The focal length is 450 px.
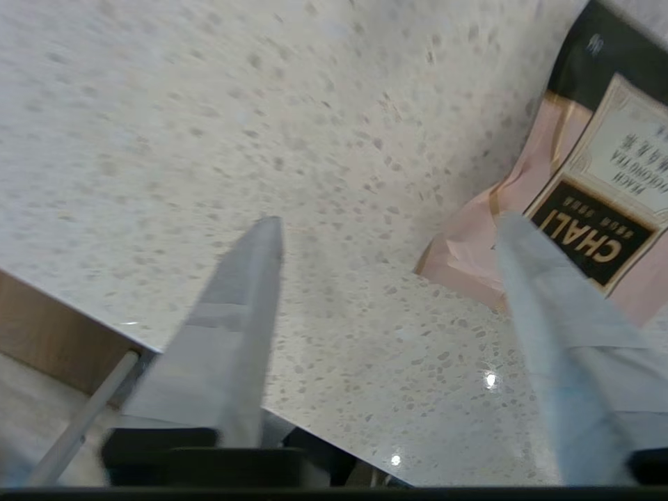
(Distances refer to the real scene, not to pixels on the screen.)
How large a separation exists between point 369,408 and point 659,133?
14.6 cm

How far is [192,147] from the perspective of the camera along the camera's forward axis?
0.152 metres

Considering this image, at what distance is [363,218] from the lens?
15.6 centimetres

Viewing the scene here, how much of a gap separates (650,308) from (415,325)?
0.085 m

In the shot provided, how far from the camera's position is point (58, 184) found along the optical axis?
6.41 inches

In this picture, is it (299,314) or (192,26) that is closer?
(192,26)

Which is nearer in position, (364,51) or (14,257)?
(364,51)

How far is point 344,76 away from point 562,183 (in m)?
0.071

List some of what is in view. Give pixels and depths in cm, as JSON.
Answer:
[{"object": "sachet", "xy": [611, 201], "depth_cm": 13.6}]

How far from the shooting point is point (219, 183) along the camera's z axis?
156mm

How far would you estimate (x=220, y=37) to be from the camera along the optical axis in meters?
0.135

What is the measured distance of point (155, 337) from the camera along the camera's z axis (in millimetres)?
190

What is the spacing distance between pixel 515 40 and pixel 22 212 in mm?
176

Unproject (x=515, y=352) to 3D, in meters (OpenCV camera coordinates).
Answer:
(0.071, 0.040, 0.174)

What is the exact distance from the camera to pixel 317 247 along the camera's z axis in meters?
0.163

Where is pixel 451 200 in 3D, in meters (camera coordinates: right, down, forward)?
(0.039, -0.016, 0.150)

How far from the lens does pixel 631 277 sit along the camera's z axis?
0.154 metres

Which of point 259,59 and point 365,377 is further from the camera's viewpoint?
point 365,377
